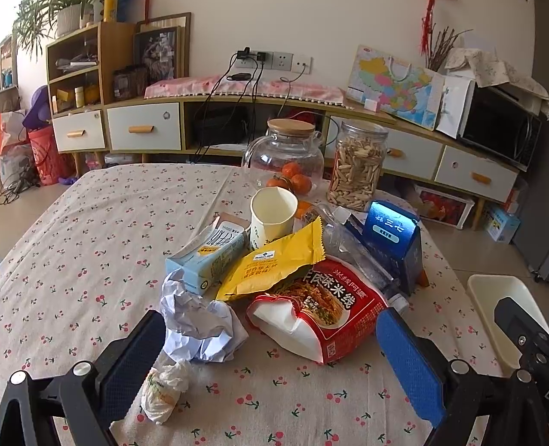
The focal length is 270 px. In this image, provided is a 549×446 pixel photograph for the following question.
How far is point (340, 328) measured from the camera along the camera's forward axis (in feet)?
0.68

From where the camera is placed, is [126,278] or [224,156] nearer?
[126,278]

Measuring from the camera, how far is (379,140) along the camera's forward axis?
402 mm

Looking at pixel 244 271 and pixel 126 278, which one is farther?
pixel 126 278

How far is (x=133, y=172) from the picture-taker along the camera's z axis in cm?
53.2

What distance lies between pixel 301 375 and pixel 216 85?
98.0 cm

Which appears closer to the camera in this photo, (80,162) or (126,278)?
(126,278)

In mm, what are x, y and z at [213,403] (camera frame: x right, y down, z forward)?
(-52, 153, 182)

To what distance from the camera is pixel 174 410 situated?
170 millimetres

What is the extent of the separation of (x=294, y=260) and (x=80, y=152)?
1.40 m

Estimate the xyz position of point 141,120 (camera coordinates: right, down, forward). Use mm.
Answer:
(-543, -430, 934)

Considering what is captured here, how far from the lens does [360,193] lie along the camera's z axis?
0.46 meters

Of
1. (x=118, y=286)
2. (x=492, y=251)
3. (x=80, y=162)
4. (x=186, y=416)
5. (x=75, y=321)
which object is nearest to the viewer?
(x=186, y=416)

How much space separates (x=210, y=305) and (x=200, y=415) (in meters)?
0.11

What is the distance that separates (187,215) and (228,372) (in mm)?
259

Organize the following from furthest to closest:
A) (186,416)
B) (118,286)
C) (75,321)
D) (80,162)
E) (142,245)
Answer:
(80,162), (142,245), (118,286), (75,321), (186,416)

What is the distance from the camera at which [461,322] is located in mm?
273

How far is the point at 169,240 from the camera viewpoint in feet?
1.16

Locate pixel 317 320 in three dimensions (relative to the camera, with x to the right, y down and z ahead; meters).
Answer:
(0.035, 0.078, 0.202)

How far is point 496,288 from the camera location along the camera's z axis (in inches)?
16.75

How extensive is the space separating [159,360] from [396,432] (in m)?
0.23

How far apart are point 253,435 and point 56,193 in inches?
59.91

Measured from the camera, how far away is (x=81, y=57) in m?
0.79
